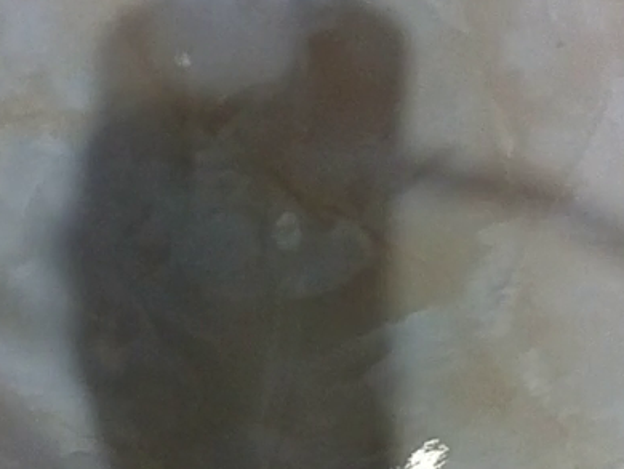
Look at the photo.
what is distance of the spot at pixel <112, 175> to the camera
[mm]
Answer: Seen from the camera, the spot at pixel <112, 175> lies at a depth of 64 mm.
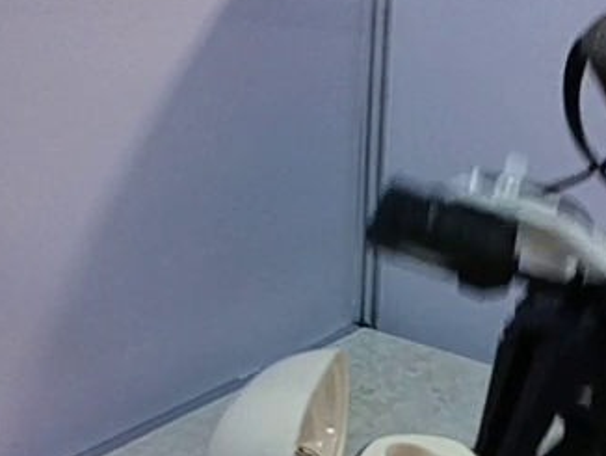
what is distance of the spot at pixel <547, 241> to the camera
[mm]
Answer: Seen from the camera, the spot at pixel <547, 241> lies at a depth of 212 mm.
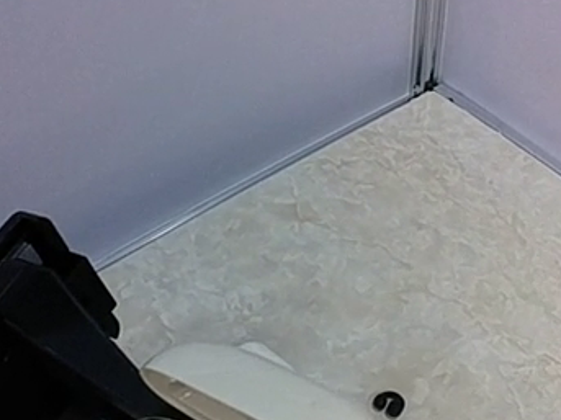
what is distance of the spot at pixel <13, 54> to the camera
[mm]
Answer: Seen from the camera, the spot at pixel <13, 54> lies at a depth of 456 mm.
